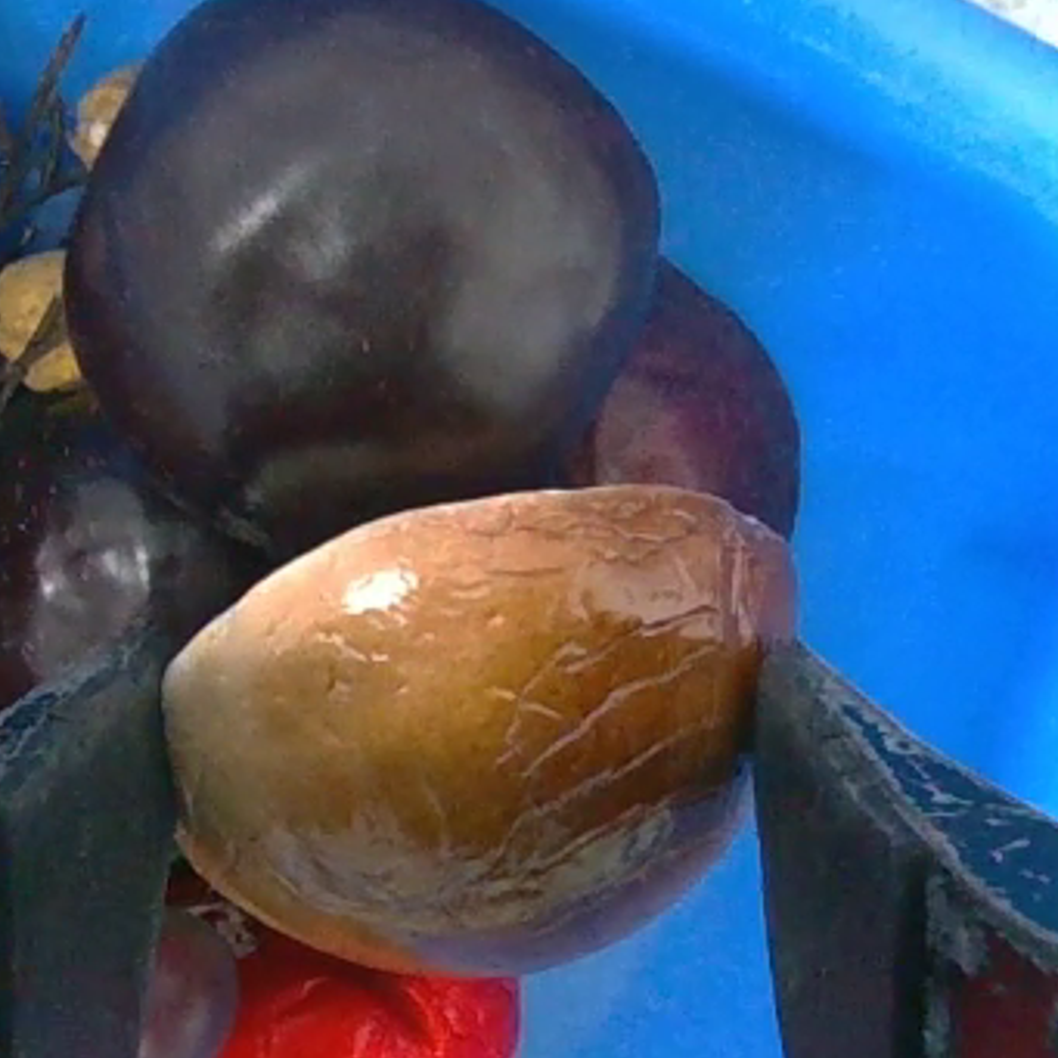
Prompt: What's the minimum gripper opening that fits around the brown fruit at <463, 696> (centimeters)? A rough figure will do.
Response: Approximately 5cm.

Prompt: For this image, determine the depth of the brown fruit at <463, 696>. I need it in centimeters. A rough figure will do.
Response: Approximately 12cm.

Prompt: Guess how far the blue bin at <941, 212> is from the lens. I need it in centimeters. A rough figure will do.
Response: Approximately 14cm.

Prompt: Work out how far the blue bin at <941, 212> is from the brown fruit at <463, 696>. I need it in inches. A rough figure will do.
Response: Approximately 3in.

